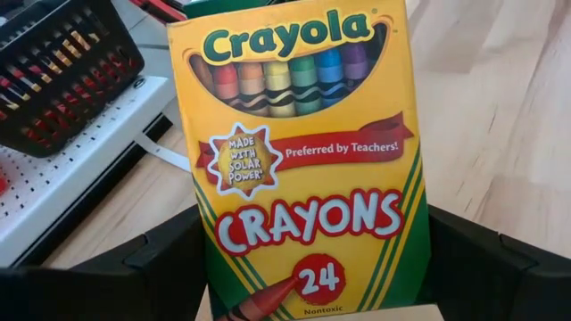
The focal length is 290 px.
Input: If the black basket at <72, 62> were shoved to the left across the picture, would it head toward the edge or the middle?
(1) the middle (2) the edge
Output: (2)
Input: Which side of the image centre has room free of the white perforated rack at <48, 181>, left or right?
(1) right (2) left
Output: (1)
